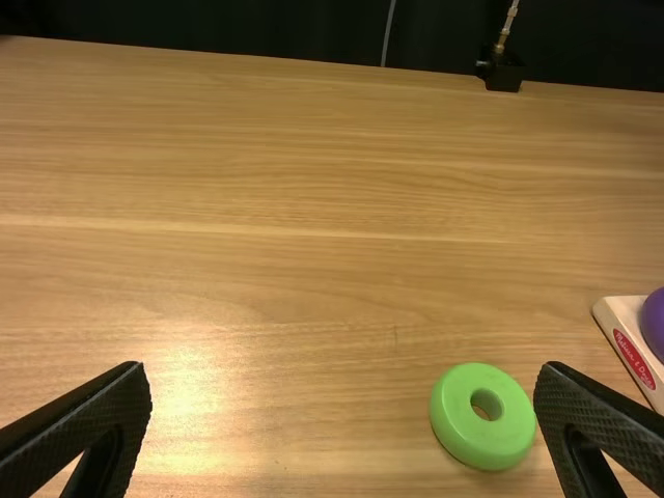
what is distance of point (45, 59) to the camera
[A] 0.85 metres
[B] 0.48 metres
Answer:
B
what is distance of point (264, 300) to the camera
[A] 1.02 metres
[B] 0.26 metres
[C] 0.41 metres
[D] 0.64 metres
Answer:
B
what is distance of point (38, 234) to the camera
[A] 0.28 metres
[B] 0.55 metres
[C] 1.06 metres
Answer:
A
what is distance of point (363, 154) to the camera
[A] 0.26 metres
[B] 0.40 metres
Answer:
B
